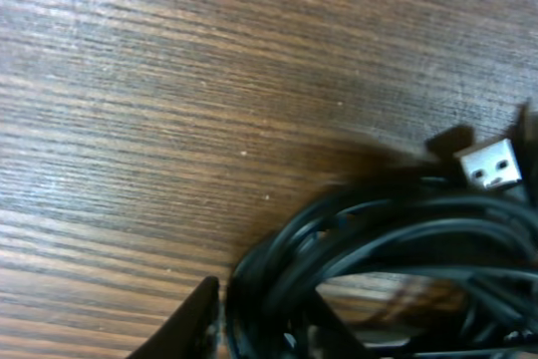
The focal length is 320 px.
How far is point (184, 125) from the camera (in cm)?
8.4
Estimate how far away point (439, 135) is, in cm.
8.8
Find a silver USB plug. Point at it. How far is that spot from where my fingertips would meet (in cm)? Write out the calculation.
Where the fingertips would meet: pixel (256, 294), depth ≈ 9.5 cm
Silver USB plug: pixel (488, 161), depth ≈ 8.7 cm
Forward = object depth − fingertip depth = 8.7 − 9.5 = -0.8 cm
Right of the fingertips ≈ 6.4 cm
Down from the fingertips ≈ -3.9 cm
Total distance = √(forward² + right² + down²) = √((-0.8)² + 6.4² + (-3.9)²) = 7.5 cm
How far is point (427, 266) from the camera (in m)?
0.086
